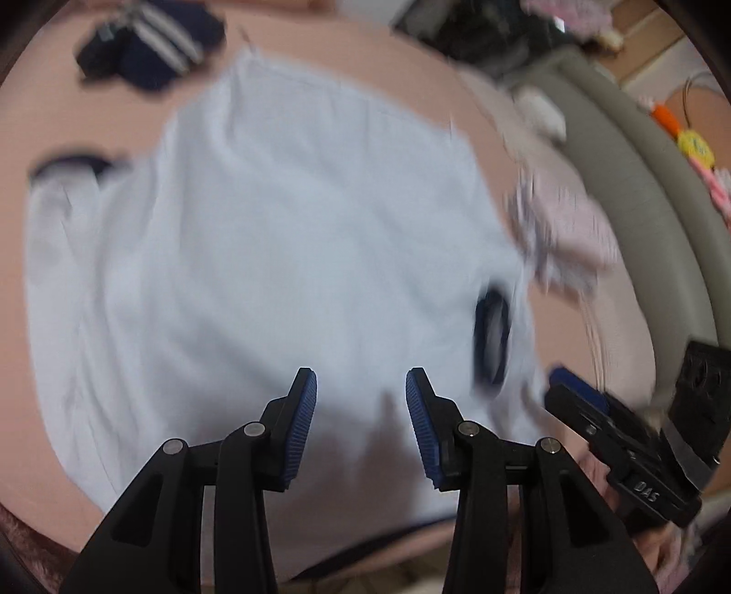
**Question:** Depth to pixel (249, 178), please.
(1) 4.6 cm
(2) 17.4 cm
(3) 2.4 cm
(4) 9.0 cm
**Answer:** 2

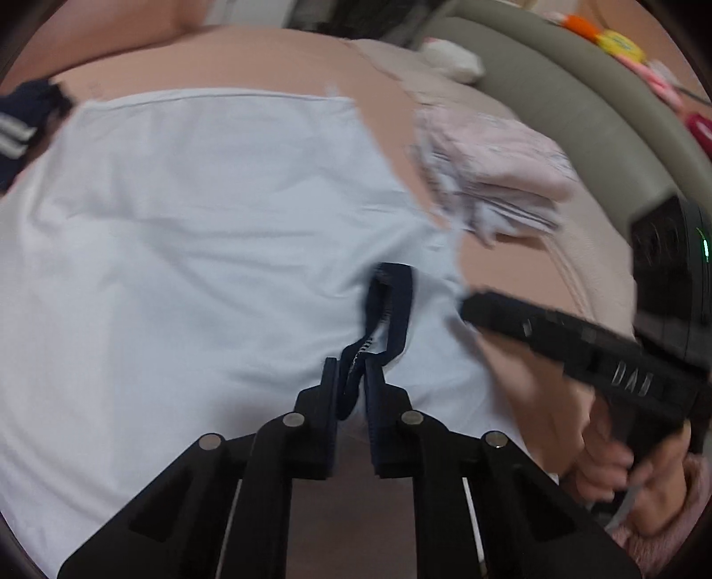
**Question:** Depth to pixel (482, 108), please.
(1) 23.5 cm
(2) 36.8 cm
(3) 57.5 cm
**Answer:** 3

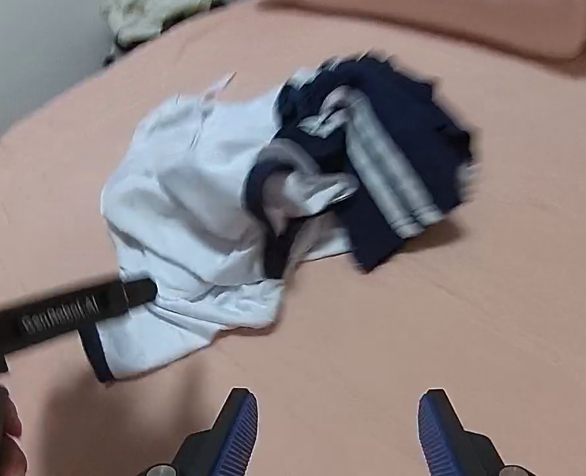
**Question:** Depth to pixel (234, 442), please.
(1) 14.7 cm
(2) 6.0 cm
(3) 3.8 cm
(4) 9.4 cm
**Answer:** 4

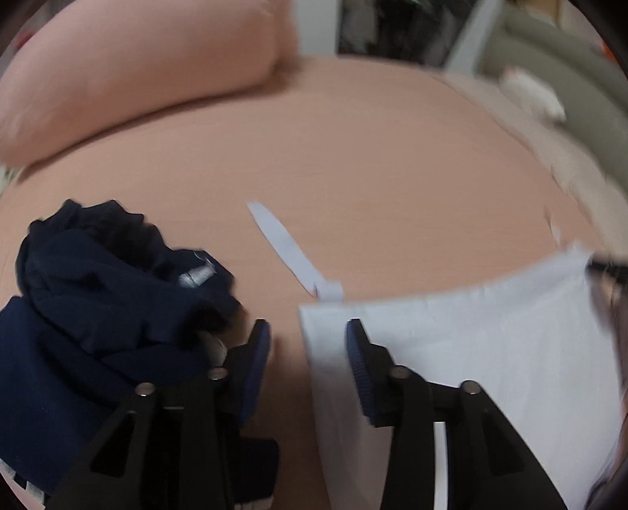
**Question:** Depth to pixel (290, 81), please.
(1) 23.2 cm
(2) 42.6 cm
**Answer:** 2

